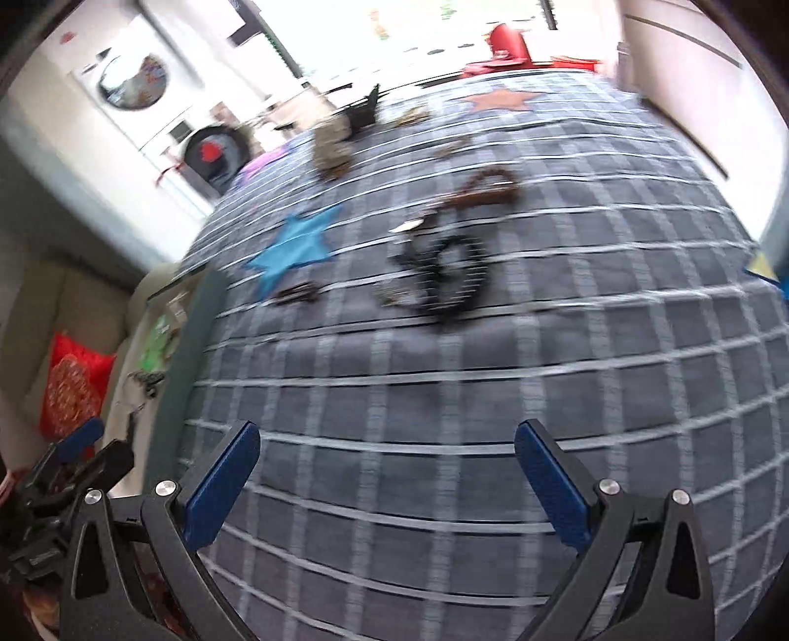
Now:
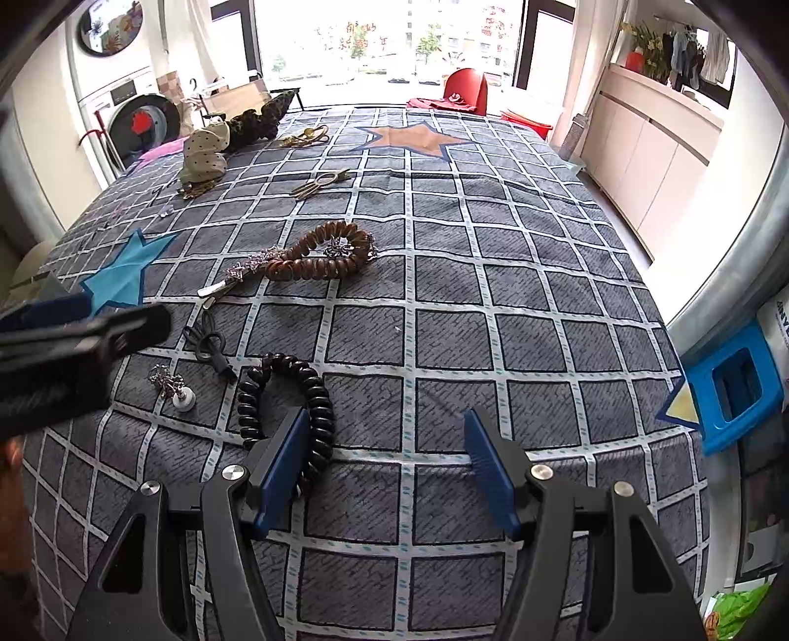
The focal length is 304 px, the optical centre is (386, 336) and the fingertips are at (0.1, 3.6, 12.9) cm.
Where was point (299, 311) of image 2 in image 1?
[485, 227]
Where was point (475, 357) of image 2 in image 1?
[612, 236]
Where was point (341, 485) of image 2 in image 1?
[552, 324]
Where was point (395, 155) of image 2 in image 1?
[496, 115]
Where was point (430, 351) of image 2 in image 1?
[583, 236]
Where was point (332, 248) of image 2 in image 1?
[490, 184]
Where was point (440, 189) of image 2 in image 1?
[543, 134]
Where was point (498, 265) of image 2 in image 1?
[605, 178]
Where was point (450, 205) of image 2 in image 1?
[556, 144]
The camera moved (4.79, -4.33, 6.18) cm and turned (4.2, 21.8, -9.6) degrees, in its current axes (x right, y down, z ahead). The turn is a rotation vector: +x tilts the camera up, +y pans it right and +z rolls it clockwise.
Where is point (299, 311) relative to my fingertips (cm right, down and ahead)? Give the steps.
Match in image 1: (485, 227)
Lens distortion: too large to triangulate
Depth by eye ≈ 15.7 cm
Right of the camera ≈ -4.6 cm
Down from the camera ≈ -1.4 cm
Offset = (right, down, depth) - fingertips = (-4.6, -1.4, 15.7) - (0.1, 3.6, 12.9) = (-4.7, -5.0, 2.8) cm
Between the fingers? no
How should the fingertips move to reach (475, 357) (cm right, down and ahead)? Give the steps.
Match in image 1: (612, 236)
Lens distortion: too large to triangulate
Depth by eye ≈ 14.2 cm
Right of the camera = (x - centre x) * depth / focal length = (475 - 386) * 14.2 / 304 = 4.2 cm
Down from the camera = (y - centre y) * depth / focal length = (357 - 336) * 14.2 / 304 = 1.0 cm
Offset = (right, down, depth) - fingertips = (4.2, 1.0, 14.2) - (0.1, 3.6, 12.9) = (4.1, -2.6, 1.3) cm
Between the fingers? no
